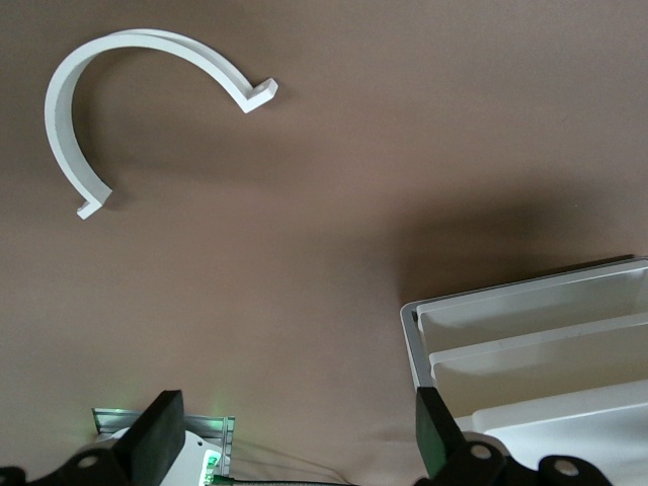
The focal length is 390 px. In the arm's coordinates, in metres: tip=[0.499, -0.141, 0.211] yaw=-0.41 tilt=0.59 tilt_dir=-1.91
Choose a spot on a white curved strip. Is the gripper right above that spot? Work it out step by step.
White curved strip: pixel (248, 96)
Going straight down, the gripper lands at: (300, 161)
Offset right in the image ≈ -0.034 m
Offset up in the image ≈ 0.060 m
Image right, in the arm's axes = (cos(yaw), sin(yaw)) = (cos(-0.41), sin(-0.41)) = (0.917, -0.399)
Image up, in the arm's axes = (-sin(yaw), cos(yaw)) = (0.399, 0.917)
Move = offset right × image right + offset up × image up = -0.034 × (0.917, -0.399) + 0.060 × (0.399, 0.917) = (-0.007, 0.069) m
Target = tip + move = (0.499, -0.141) + (-0.007, 0.069) = (0.492, -0.072) m
Length of the move = √((-0.007)² + 0.069²) = 0.069 m
Lined up (within 0.02 m)? 0.069 ≥ 0.02, so no
